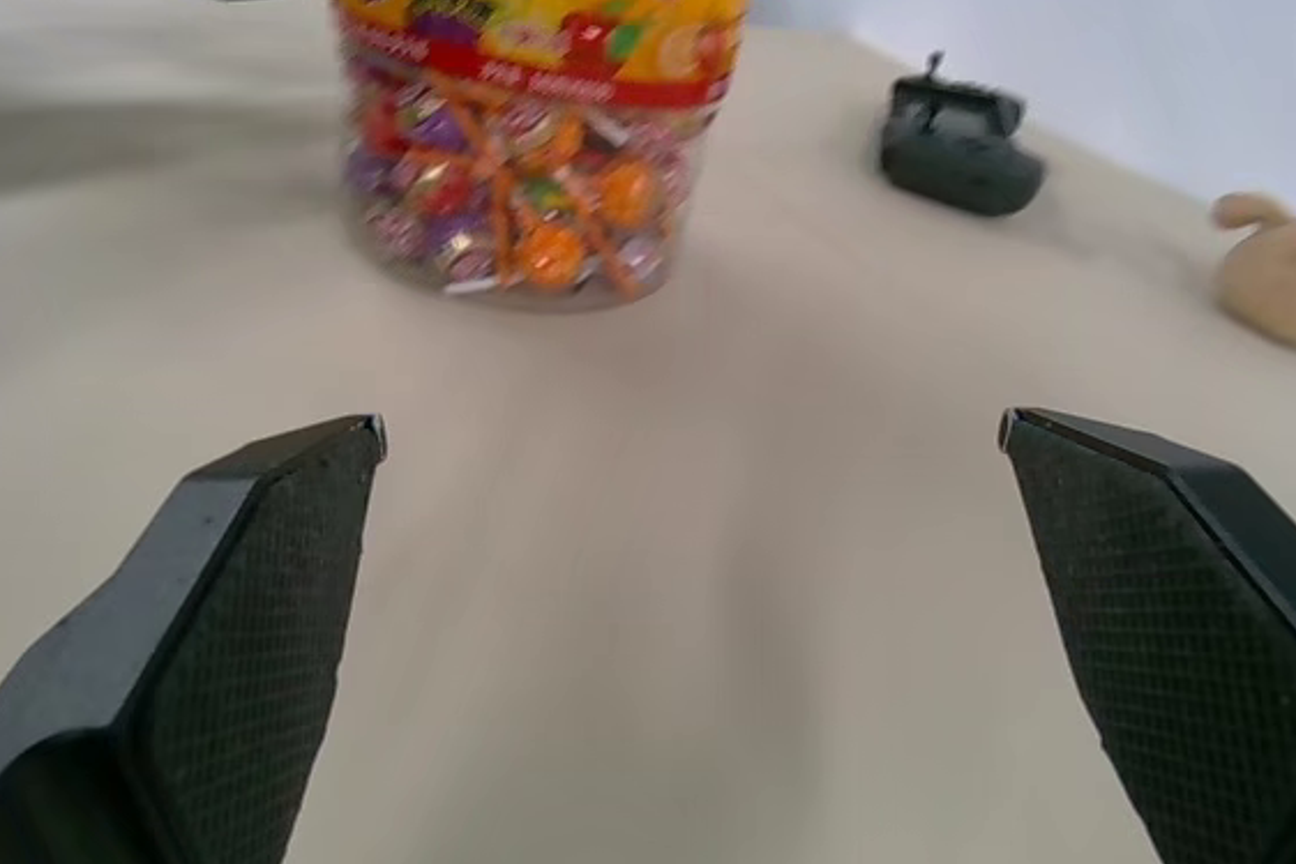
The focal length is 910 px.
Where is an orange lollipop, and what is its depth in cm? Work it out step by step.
Position in the image: (549, 254)
Edges: (552, 224), (552, 289)
Apparent span = 289 - 224 = 65 px
Physical span ≈ 2.4 cm
Distance from the camera = focal length × physical span / apparent span = 910 × 2.4 / 65 = 33.6 cm
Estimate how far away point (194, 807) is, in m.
0.061
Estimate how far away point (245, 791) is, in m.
0.067
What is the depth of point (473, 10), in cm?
27.6
